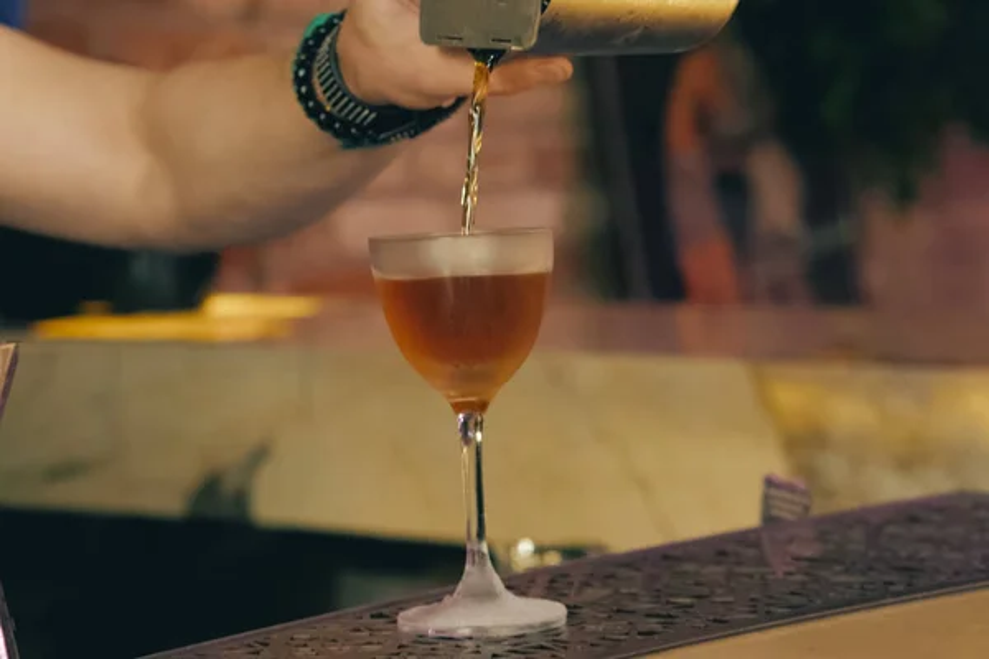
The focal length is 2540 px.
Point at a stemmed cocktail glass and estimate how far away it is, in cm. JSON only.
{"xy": [470, 364], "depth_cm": 98.3}
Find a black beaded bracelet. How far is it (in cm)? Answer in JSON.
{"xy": [343, 102], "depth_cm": 121.1}
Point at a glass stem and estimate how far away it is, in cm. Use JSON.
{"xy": [475, 511], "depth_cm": 97.3}
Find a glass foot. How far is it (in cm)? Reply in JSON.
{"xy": [483, 616], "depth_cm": 96.2}
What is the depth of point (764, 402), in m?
1.508
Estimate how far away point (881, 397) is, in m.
1.471
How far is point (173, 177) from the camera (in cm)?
140.7
